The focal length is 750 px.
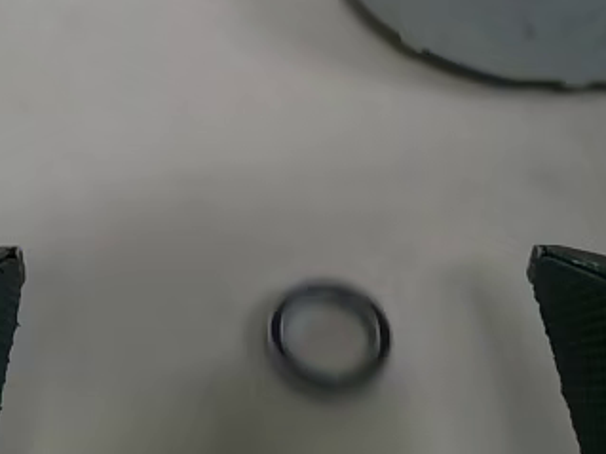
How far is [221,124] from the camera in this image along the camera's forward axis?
0.153 meters

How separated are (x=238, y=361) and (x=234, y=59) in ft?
0.252

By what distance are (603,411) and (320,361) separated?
0.044m

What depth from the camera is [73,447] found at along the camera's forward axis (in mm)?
105

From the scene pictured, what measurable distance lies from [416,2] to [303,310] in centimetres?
7.8

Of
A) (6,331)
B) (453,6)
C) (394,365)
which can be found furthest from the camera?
(453,6)

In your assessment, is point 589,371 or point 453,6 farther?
point 453,6

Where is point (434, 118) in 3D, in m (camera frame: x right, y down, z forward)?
(0.027, -0.023, 0.163)

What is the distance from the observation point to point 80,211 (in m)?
0.134

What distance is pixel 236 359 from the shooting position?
0.119m

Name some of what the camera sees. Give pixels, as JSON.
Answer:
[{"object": "tiny metal ring", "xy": [327, 333]}]

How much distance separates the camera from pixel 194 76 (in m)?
0.162

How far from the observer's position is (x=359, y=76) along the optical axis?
0.169 meters

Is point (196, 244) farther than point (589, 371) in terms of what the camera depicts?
Yes

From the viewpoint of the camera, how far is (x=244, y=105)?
15.8 centimetres

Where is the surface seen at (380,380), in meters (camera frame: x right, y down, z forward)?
(0.012, 0.024, 0.119)

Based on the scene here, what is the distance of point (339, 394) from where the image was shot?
0.383 feet
